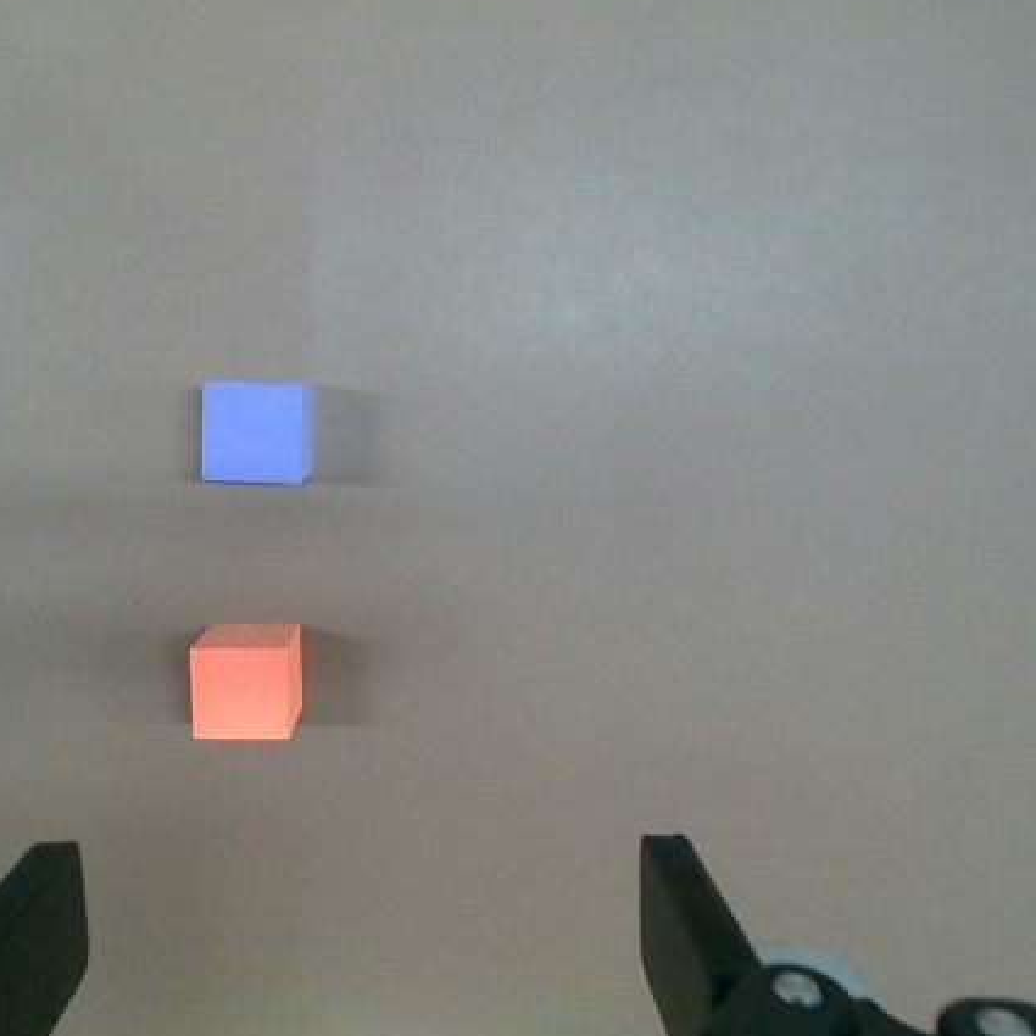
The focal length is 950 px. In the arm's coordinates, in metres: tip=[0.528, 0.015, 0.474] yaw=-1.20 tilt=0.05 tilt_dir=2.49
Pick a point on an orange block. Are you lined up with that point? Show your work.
Orange block: pixel (244, 681)
Where the gripper would land: (430, 501)
Gap right in the picture ≈ -0.116 m
Gap up in the picture ≈ -0.105 m
Picture right, in the arm's axes = (cos(yaw), sin(yaw)) = (cos(-1.20), sin(-1.20)) = (0.362, -0.932)
Picture up, in the arm's axes = (-sin(yaw), cos(yaw)) = (0.932, 0.362)
Move = gap right × picture right + gap up × picture up = -0.116 × (0.362, -0.932) + (-0.105) × (0.932, 0.362) = (-0.140, 0.070) m
Goal = tip + move = (0.528, 0.015) + (-0.140, 0.070) = (0.388, 0.085) m
Distance to move = √((-0.140)² + 0.070²) = 0.157 m
Lined up (within 0.02 m)? 0.157 ≥ 0.02, so no
